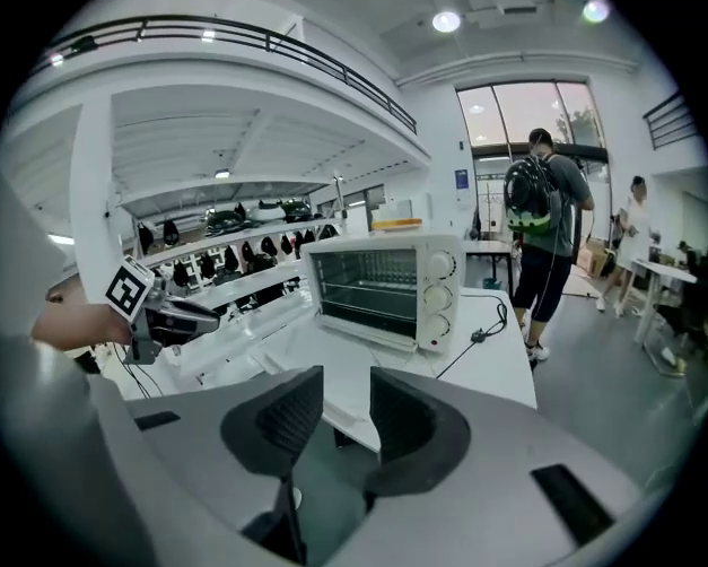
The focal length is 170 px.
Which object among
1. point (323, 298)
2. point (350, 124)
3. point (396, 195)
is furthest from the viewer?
point (396, 195)

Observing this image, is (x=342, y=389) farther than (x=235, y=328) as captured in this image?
No

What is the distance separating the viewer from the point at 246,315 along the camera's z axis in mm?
1619

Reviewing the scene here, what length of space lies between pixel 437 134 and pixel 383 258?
474.7 cm

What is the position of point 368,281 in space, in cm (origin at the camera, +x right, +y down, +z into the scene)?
(5.8, -0.7, 66.7)

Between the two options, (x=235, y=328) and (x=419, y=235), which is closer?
(x=419, y=235)

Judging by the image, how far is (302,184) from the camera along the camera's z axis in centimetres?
151.1

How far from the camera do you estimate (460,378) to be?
0.915ft

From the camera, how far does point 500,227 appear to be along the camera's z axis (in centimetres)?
309.3

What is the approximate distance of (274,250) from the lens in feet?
6.068

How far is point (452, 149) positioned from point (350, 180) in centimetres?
312.2

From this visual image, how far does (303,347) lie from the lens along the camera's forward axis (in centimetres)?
45.5

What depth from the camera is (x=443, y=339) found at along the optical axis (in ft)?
1.034

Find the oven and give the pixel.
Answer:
(381, 287)

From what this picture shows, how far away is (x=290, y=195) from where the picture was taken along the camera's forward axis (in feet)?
6.144

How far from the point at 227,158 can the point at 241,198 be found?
1.475 metres

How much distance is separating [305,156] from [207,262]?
2684 millimetres

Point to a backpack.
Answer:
[545, 207]

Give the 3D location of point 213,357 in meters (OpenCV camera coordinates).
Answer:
(-1.037, 0.553, 0.987)
